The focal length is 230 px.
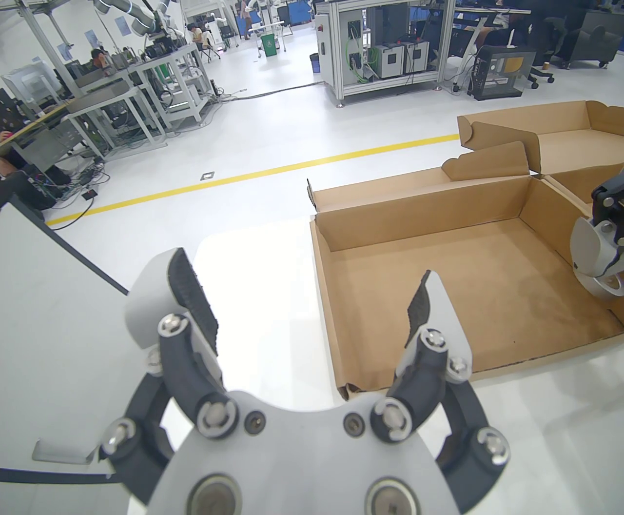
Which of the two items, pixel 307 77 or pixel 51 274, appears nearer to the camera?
pixel 51 274

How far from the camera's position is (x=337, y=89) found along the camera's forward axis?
2.407 m

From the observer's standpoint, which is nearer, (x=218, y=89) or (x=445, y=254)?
(x=445, y=254)

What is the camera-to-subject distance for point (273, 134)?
7.745 ft

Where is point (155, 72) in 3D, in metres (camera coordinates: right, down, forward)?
(-1.784, -2.271, 2.649)

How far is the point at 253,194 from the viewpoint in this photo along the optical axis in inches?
68.84

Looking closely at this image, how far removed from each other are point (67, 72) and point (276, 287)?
380.3 cm

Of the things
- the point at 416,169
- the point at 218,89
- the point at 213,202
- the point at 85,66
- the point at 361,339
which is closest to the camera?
the point at 361,339

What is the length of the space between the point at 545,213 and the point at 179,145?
3188 mm

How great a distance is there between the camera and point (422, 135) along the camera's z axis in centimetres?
189.4

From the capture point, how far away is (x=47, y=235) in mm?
379

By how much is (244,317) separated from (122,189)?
8.576ft

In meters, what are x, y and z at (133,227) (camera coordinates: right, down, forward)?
(-1.297, -0.252, 1.742)

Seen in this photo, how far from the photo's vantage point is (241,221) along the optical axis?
1577 millimetres

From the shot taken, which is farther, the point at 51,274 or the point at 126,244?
the point at 126,244

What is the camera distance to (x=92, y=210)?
6.718 ft

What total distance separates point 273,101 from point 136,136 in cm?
185.1

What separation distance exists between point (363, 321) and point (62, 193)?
338.9 cm

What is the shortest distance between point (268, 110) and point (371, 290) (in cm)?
320.1

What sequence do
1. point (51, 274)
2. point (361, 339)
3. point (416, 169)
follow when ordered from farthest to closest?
point (416, 169) → point (51, 274) → point (361, 339)

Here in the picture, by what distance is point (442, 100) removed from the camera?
7.423ft

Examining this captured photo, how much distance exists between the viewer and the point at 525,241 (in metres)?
0.310

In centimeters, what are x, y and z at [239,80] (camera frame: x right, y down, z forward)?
(-111.9, -316.6, 397.0)
